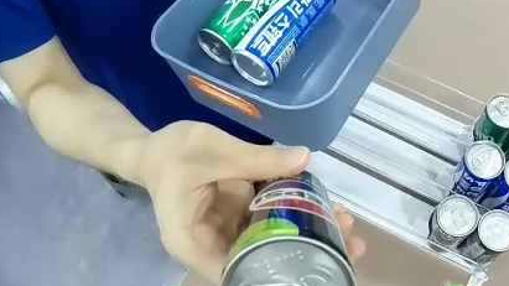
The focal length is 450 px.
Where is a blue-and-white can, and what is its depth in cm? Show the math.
Location: (266, 48)
Edge pixels: (266, 12), (303, 42)
Size in pixels = √((303 - 266)² + (42 - 12)²) = 48 px
Real size ≈ 4.9 cm
Distance from the camera = focal length × real size / size in pixels = 450 × 4.9 / 48 = 45.9 cm
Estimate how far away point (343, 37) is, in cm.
49.1
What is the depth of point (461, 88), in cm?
72.3
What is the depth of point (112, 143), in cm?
33.5
